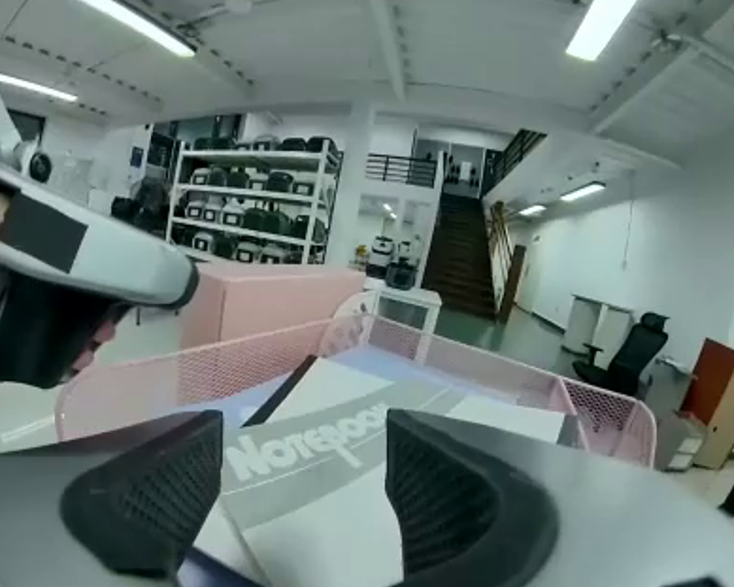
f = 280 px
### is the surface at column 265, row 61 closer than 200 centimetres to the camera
Nope

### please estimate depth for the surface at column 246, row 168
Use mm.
Around 3273 millimetres

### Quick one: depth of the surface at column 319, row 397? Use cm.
Around 21.2 centimetres

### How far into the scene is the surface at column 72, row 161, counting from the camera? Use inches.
Around 119.7 inches

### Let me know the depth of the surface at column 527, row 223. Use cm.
Around 535.1 centimetres

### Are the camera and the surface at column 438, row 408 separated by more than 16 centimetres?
Yep

